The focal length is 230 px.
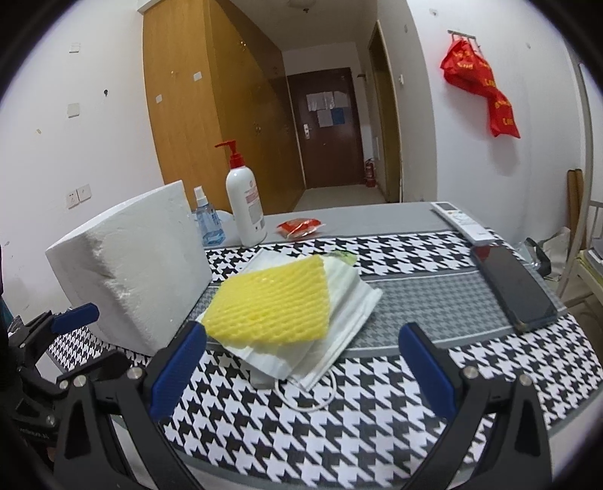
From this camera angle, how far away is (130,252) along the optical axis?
187mm

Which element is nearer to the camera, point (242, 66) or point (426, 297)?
point (426, 297)

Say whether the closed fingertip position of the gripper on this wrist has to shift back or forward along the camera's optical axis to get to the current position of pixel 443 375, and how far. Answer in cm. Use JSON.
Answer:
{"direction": "back", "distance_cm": 6.5}

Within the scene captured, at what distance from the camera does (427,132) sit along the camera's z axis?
109.0 centimetres

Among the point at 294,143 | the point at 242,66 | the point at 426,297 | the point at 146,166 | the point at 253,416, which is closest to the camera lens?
the point at 253,416

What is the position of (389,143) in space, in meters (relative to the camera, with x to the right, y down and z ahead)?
(1.024, -1.317, 2.321)

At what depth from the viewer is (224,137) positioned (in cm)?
131.5

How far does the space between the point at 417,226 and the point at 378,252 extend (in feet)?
0.406

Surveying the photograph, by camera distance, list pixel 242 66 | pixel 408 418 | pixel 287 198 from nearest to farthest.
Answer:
pixel 408 418
pixel 242 66
pixel 287 198

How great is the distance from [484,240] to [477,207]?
46.13 inches

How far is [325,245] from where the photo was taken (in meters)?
0.382

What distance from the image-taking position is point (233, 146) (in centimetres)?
36.5

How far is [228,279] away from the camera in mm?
224

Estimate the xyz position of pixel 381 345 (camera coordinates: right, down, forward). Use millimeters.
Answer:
(74, 82, 195)

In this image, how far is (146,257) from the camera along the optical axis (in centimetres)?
21.0

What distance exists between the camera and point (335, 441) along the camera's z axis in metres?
0.124

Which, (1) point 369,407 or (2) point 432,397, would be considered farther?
(1) point 369,407

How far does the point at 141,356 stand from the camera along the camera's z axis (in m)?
0.215

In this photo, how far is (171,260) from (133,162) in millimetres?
1483

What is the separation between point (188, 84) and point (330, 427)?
5.823ft

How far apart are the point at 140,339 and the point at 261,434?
0.167 meters

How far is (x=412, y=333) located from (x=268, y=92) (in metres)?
2.866

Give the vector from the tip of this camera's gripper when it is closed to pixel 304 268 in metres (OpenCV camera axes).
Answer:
(0.001, -0.027, 0.052)

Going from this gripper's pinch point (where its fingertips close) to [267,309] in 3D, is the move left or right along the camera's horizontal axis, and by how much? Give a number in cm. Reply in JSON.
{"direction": "left", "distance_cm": 2.8}

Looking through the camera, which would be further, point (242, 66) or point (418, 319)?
point (242, 66)

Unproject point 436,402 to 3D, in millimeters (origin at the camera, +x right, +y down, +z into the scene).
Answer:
(51, 55, 63)

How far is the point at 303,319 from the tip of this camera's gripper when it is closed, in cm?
3.4
